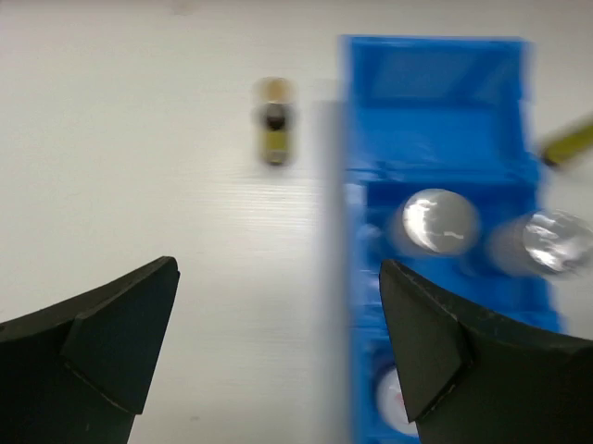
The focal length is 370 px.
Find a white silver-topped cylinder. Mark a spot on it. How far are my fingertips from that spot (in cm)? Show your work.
Where the fingertips would meet: at (276, 266), depth ≈ 14.9 cm
White silver-topped cylinder: at (542, 242), depth ≈ 31.0 cm
Forward = object depth - fingertip depth = 31.0 - 14.9 = 16.1 cm
Right of the fingertips ≈ 22.3 cm
Down from the fingertips ≈ -0.2 cm
Straight-line distance = sqrt(forward^2 + right^2 + down^2) = sqrt(16.1^2 + 22.3^2 + (-0.2)^2) = 27.5 cm
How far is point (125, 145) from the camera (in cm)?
47.6
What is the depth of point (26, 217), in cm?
45.8
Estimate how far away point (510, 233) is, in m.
0.348
